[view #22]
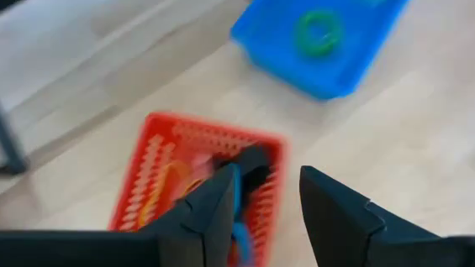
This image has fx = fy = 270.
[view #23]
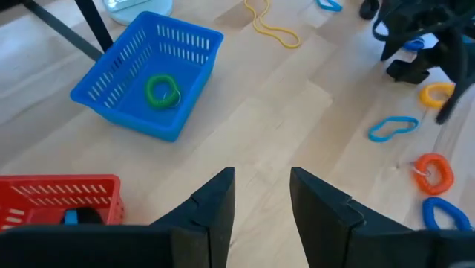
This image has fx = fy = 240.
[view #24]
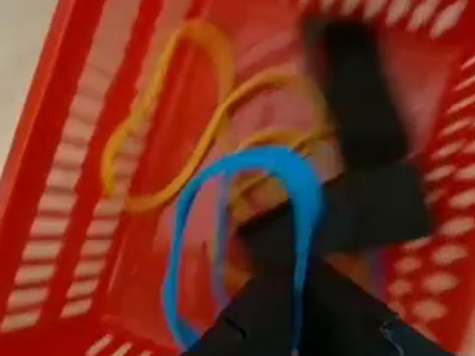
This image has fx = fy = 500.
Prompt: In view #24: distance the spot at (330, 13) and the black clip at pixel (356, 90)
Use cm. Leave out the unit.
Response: 2.9

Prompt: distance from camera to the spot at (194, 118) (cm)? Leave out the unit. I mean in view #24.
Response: 17.3

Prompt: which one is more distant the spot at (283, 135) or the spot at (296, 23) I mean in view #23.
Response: spot at (296, 23)

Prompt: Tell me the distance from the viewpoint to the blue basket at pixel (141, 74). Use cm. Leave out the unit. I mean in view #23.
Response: 32.7

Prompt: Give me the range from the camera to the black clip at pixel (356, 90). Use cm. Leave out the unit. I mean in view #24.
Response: 15.5

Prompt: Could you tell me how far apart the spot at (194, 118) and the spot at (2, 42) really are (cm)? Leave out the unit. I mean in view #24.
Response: 8.4

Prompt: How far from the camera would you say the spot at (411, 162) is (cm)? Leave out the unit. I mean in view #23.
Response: 30.5

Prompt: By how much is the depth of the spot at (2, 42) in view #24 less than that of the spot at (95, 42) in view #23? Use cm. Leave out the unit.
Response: 16.1

